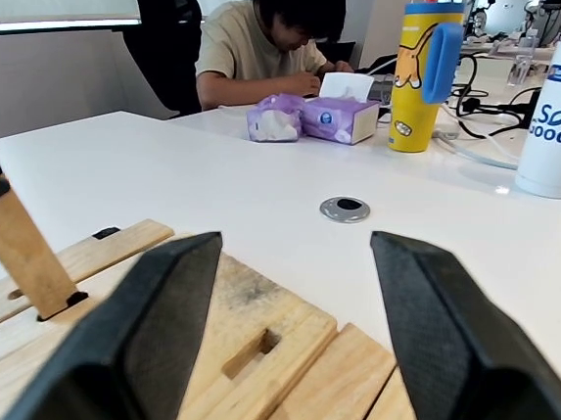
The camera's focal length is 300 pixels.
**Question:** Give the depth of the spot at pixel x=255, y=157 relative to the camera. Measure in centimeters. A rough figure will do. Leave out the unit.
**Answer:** 51

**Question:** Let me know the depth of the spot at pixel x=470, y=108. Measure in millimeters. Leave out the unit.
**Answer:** 698

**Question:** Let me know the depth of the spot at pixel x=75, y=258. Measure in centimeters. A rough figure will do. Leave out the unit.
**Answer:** 25

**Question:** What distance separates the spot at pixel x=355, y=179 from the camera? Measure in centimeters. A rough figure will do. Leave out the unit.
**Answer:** 42

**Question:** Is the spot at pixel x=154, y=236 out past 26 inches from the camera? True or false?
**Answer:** False

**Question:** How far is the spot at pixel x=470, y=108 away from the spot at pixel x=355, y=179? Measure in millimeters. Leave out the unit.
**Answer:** 476

